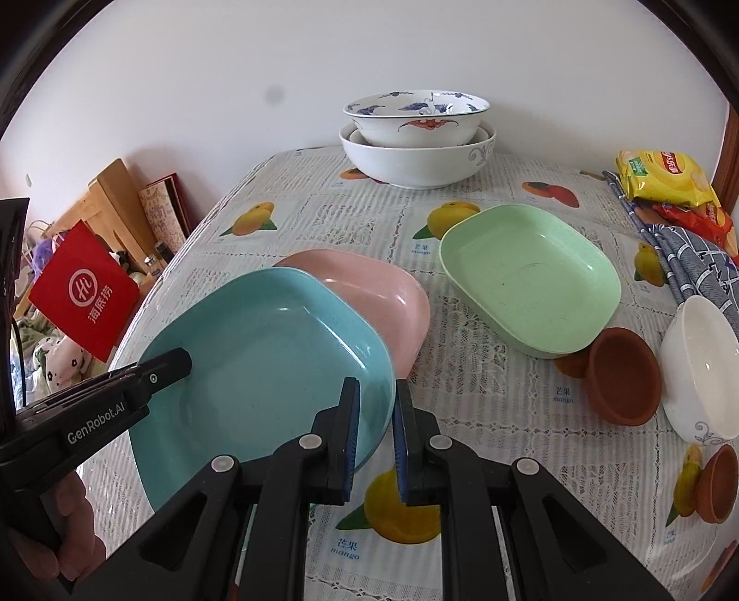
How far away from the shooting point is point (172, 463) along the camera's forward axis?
114 mm

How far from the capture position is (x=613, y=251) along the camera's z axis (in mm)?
224

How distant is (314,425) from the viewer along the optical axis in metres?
0.088

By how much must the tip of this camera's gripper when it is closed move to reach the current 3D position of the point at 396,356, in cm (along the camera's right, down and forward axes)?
(1.2, -0.9, 5.7)

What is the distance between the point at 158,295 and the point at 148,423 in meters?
0.223

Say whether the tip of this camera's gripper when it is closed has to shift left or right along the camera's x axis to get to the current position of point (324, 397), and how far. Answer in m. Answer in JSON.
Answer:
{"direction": "left", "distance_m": 0.028}

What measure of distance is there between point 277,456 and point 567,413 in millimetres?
181

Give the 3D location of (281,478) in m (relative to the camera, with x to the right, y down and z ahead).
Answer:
(-0.024, 0.041, 0.061)

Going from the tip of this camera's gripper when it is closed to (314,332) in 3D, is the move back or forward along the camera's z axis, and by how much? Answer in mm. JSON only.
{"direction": "forward", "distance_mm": 40}

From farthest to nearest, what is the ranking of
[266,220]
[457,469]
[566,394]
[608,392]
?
[266,220] > [566,394] > [608,392] > [457,469]

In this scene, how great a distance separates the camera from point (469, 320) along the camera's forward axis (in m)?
0.205

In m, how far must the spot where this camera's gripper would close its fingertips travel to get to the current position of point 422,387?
0.062

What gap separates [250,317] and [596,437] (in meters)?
0.253

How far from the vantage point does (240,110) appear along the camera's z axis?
40.0cm

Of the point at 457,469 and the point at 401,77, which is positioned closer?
the point at 457,469

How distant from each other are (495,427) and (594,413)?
0.080 m

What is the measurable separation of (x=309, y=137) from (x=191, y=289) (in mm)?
353

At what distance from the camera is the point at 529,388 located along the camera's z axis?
0.555ft

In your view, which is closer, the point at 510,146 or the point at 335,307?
the point at 335,307

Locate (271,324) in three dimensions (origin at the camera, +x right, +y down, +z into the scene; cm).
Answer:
(-6.8, 0.6, 17.8)

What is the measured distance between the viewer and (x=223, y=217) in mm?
349

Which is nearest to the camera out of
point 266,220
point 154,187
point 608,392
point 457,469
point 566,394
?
point 457,469

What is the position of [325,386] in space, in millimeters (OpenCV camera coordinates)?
(-27, 39, 150)

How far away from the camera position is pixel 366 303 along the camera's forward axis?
0.705 ft

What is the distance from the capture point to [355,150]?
274 mm

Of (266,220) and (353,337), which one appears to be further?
(266,220)

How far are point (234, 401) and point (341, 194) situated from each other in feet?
0.891
